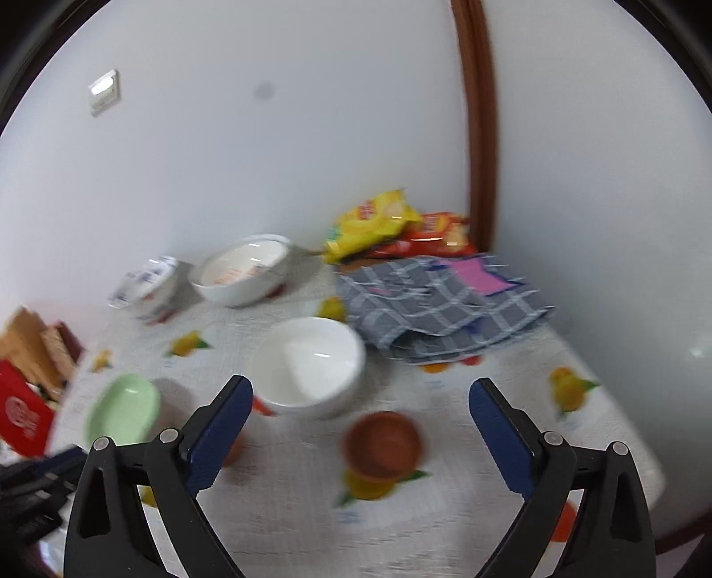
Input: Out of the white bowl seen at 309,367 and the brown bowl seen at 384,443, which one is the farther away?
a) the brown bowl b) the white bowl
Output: b
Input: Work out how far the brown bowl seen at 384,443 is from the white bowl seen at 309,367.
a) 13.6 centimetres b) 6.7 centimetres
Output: a
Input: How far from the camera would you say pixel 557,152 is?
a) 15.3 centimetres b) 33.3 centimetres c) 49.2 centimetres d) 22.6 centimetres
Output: b
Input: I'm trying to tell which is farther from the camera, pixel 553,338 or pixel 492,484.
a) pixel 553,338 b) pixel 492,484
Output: a
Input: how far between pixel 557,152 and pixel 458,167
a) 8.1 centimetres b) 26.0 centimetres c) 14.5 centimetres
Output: b
